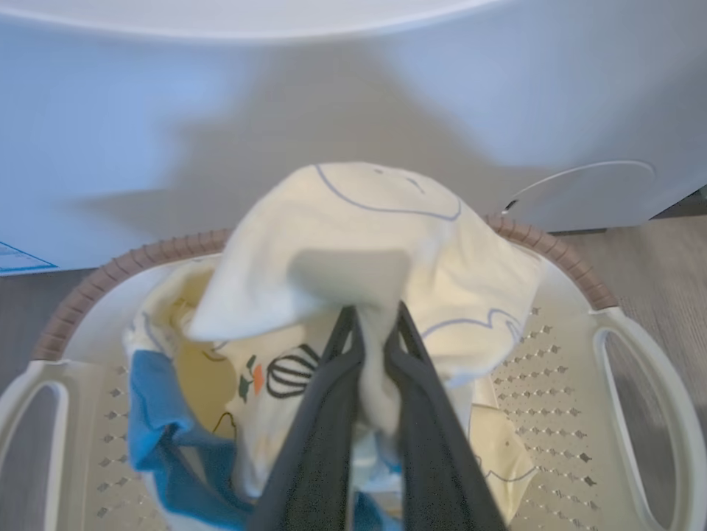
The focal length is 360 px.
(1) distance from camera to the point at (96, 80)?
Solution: approximately 0.145 meters
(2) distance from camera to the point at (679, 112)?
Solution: approximately 0.187 meters
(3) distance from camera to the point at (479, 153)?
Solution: approximately 0.215 meters
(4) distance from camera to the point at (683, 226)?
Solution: approximately 0.369 meters
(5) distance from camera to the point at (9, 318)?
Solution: approximately 0.325 meters
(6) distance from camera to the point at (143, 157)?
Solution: approximately 0.198 meters
